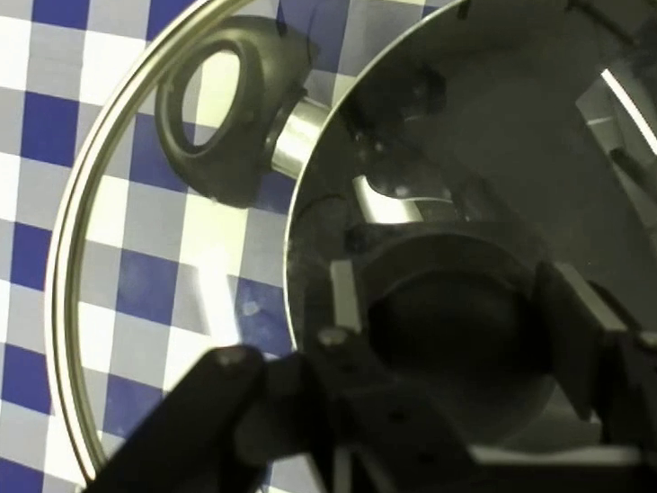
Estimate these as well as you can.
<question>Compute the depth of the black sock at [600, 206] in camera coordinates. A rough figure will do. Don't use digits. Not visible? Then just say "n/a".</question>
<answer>n/a</answer>
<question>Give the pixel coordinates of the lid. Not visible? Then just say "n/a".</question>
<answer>[540, 104]</answer>
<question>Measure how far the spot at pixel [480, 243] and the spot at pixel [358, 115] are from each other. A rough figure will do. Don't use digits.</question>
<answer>seven centimetres</answer>
